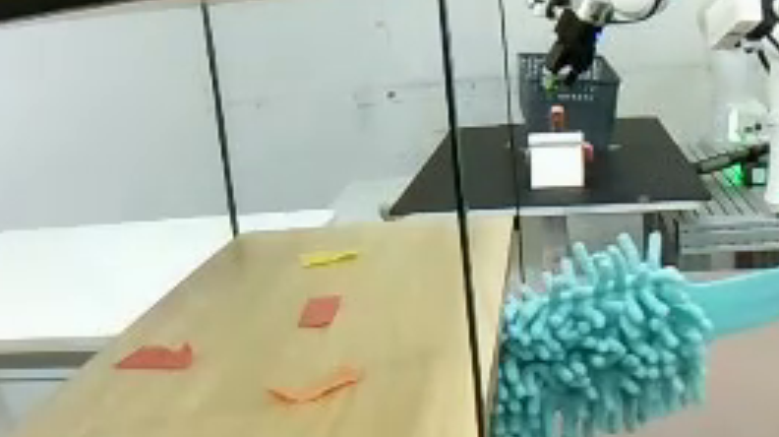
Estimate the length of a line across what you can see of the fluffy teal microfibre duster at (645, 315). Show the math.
Real size ≈ 9.7 cm
Opposite edges: (620, 244), (678, 409)
Size in pixels = sqrt((678 - 620)^2 + (409 - 244)^2) = 175 px
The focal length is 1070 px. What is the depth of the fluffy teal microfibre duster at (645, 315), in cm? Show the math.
Depth = focal length * real size / size in pixels = 1070 * 9.7 / 175 = 59.3 cm
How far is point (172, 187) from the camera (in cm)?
304.1
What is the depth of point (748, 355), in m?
0.849
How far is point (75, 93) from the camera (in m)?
2.478
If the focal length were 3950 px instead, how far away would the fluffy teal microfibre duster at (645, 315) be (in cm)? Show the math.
Depth = focal length * real size / size in pixels = 3950 * 9.7 / 175 = 218.9 cm
